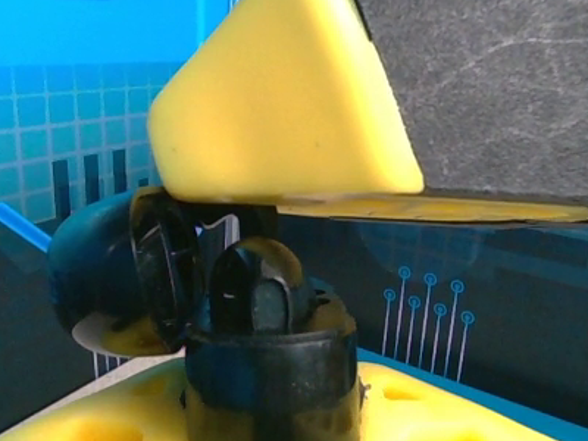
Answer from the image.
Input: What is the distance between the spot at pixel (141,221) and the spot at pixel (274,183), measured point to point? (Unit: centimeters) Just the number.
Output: 2.3
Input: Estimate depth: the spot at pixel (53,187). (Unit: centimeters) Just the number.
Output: 63.3
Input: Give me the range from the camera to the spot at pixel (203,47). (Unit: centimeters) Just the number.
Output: 7.6
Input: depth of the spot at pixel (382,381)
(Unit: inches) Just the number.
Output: 3.3
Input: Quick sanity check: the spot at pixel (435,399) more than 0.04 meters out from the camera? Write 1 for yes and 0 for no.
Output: 1
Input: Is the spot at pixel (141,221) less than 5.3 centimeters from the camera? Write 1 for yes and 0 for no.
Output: 0
